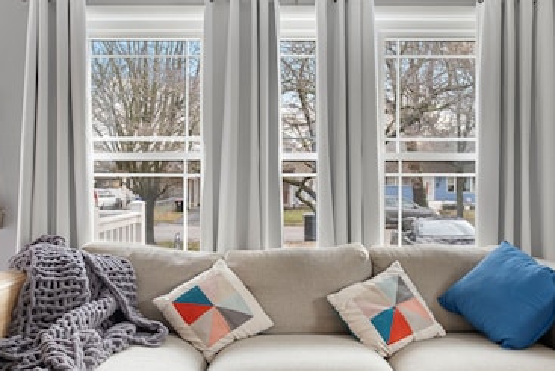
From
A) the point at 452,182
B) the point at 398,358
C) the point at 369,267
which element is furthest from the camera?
the point at 452,182

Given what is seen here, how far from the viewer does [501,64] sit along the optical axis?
2.74 meters

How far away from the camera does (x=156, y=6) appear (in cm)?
280

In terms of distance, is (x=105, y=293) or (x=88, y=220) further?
(x=88, y=220)

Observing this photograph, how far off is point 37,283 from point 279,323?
1.02m

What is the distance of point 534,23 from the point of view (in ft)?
9.04

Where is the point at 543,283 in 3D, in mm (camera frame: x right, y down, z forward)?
(1066, 395, 2052)

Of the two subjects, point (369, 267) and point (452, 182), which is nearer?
point (369, 267)

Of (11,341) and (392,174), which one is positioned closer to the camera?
(11,341)

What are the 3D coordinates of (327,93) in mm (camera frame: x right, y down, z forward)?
(262, -479, 2714)

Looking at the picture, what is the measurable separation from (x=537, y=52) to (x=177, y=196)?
207cm

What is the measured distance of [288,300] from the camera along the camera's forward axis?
91.7 inches

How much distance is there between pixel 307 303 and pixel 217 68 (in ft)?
4.33

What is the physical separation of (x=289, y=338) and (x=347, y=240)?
69 cm

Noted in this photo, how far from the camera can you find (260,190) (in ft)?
8.81

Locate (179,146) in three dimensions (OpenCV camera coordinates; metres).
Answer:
(-0.55, -0.22, 2.89)

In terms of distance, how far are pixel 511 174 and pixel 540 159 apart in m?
0.17

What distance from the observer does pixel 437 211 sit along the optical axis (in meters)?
2.90

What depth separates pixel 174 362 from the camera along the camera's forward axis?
1857mm

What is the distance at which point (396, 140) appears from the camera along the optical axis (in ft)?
9.48

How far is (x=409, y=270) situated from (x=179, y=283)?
3.51 feet

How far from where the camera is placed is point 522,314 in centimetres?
203

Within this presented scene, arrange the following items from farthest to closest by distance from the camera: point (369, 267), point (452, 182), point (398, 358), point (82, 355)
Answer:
point (452, 182) → point (369, 267) → point (398, 358) → point (82, 355)
